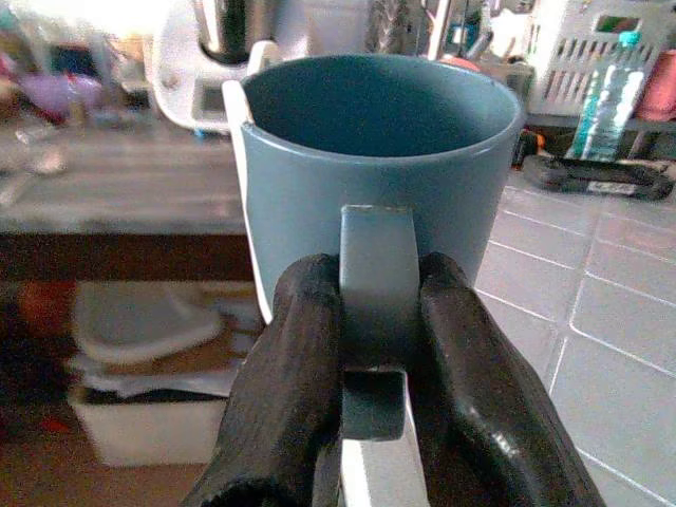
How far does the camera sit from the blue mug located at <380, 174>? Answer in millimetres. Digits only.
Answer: 84
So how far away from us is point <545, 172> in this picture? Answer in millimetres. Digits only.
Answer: 572
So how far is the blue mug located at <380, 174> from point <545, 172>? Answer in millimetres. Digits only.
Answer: 566
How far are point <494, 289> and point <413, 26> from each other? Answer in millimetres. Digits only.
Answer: 691
